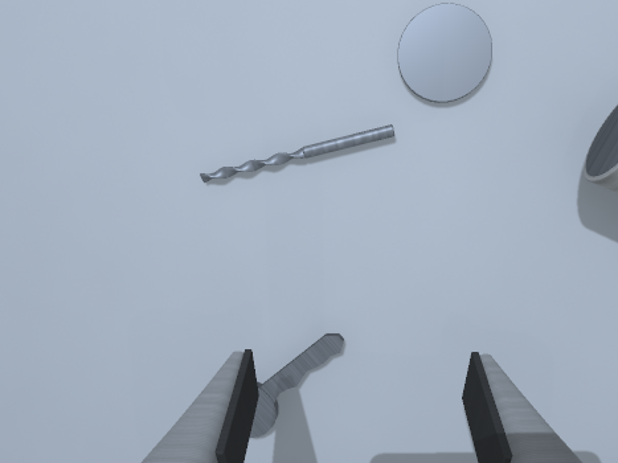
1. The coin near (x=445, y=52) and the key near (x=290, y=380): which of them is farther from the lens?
key
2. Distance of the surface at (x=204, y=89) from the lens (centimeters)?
12.8
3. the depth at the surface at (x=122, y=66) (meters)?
0.133
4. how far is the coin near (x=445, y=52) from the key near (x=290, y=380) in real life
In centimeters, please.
10.4
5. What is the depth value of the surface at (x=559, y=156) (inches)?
4.3
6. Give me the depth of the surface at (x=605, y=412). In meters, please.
0.117
